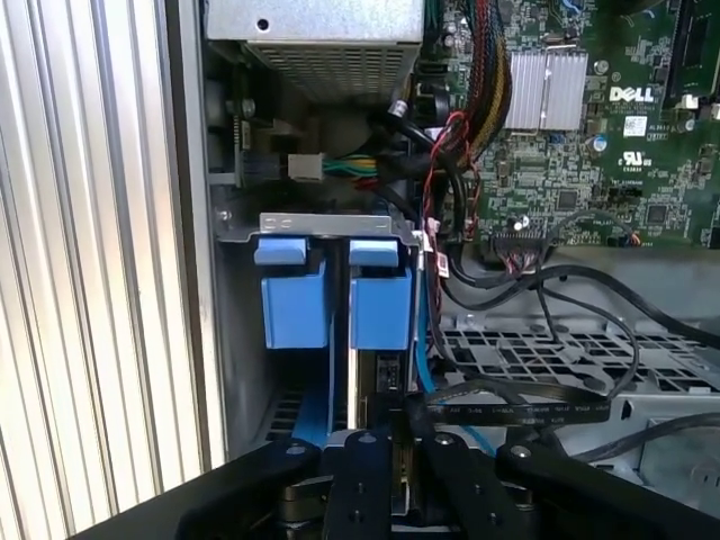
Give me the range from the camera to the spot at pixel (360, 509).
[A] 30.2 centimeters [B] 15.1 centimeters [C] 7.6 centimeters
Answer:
[C] 7.6 centimeters
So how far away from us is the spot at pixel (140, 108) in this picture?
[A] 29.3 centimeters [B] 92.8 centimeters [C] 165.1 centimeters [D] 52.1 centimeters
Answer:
[A] 29.3 centimeters
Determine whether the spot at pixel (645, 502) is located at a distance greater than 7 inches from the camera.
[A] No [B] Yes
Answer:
[A] No
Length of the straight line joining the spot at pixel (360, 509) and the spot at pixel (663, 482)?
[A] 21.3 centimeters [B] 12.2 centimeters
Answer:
[A] 21.3 centimeters
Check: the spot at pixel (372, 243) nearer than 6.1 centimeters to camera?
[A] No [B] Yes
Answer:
[A] No
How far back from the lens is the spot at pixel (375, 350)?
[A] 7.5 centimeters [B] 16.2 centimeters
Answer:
[B] 16.2 centimeters
